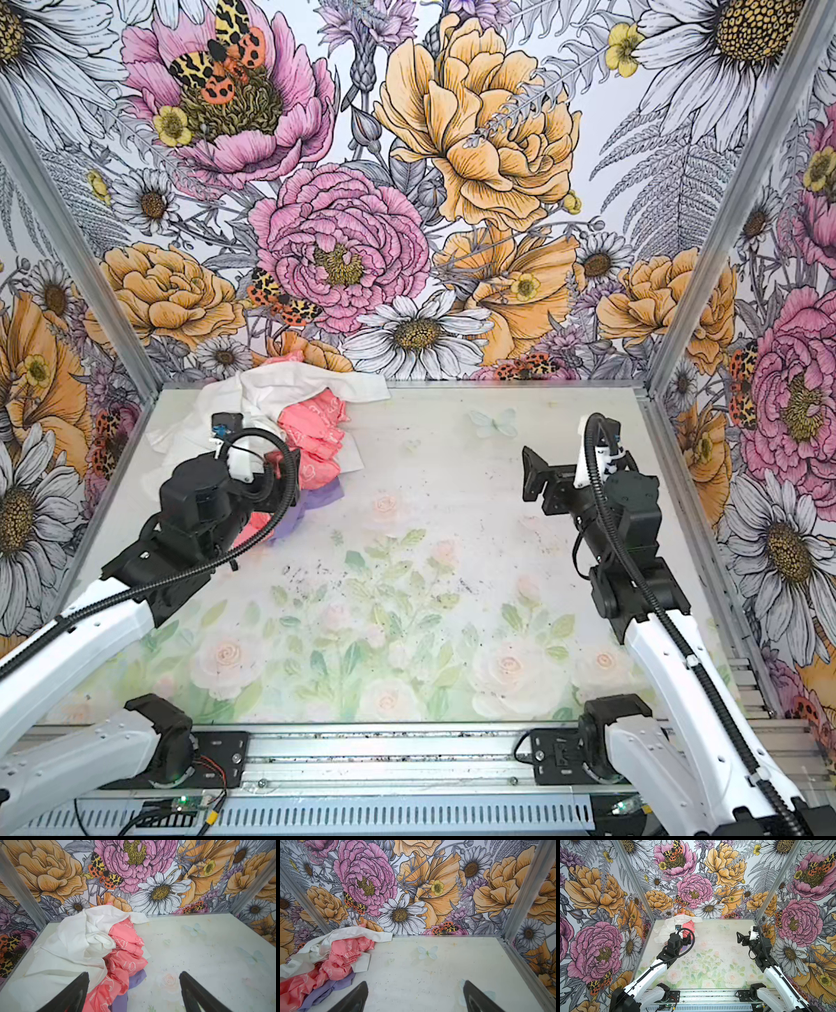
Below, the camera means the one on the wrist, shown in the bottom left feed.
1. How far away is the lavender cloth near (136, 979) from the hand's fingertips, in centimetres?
26.0 cm.
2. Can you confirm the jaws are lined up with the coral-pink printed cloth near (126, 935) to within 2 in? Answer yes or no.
No.
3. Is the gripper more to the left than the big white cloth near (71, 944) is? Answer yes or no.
No.
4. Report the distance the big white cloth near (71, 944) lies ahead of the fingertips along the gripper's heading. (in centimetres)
14.2 cm.
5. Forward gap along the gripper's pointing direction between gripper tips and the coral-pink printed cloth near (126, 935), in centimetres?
19.4 cm.
